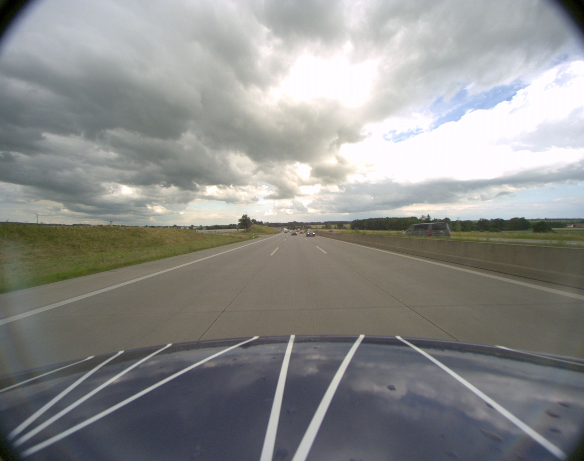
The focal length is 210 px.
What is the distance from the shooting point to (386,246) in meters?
14.5

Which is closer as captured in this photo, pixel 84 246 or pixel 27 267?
pixel 27 267

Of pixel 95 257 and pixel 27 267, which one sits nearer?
pixel 27 267

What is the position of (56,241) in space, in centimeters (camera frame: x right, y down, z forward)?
(-2957, 107, 2568)

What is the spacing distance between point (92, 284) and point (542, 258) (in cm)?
1359

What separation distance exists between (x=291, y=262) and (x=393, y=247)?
7395 millimetres

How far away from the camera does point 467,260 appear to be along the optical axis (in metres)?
7.67

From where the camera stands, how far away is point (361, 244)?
19.7 m

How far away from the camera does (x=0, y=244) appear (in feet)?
68.4

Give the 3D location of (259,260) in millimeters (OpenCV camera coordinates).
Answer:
(-1915, 1568, 11650)

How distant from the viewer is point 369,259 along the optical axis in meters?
10.7

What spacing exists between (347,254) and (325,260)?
2916 mm

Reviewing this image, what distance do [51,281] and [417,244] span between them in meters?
15.6

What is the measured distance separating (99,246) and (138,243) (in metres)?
7.63

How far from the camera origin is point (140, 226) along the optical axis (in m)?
47.0

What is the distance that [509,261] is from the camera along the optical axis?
6.20 meters

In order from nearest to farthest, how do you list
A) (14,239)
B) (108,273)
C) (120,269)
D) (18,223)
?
(108,273) → (120,269) → (14,239) → (18,223)

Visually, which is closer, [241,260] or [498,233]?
[241,260]

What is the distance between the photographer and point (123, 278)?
798 centimetres

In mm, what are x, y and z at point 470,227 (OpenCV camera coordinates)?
(11872, -351, 13713)

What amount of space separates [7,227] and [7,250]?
278 inches

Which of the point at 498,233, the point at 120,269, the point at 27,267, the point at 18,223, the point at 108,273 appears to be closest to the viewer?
the point at 108,273

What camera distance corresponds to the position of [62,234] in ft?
93.8
